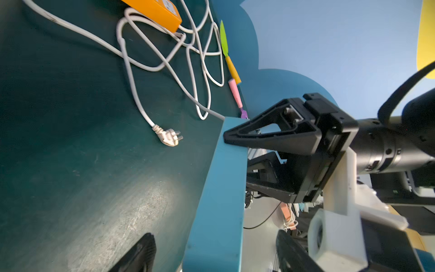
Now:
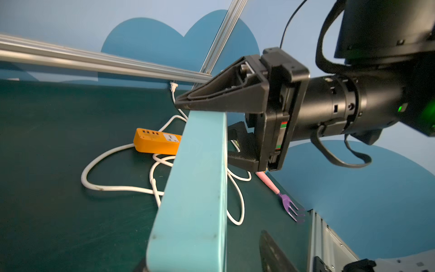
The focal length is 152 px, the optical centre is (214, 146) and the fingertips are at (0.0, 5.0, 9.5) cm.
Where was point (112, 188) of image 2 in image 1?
[69, 26]
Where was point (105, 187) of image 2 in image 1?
[58, 19]
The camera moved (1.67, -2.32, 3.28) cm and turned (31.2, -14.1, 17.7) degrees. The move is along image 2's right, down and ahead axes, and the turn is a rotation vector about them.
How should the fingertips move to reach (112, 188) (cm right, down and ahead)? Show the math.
In image 1: (69, 26)
Lens distortion: small, but non-square pixels can throw off triangulation
Depth by eye ≈ 25.5 cm
Right of the camera ≈ -17.0 cm
Down from the camera ≈ 6.6 cm
Offset = (right, down, depth) − fingertips = (-17.0, 6.6, 25.5) − (0.0, 5.0, 9.5) = (-17.0, 1.6, 16.0) cm
Would closing now pinch that exact spot? no
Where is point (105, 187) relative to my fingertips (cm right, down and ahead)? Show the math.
In image 1: (58, 19)
Lens distortion: small, but non-square pixels can throw off triangulation
Depth by eye ≈ 24.9 cm
Right of the camera ≈ -17.9 cm
Down from the camera ≈ 6.3 cm
Offset = (right, down, depth) − fingertips = (-17.9, 6.3, 24.9) − (0.0, 5.0, 9.5) = (-17.9, 1.3, 15.4) cm
Would closing now pinch that exact spot? no
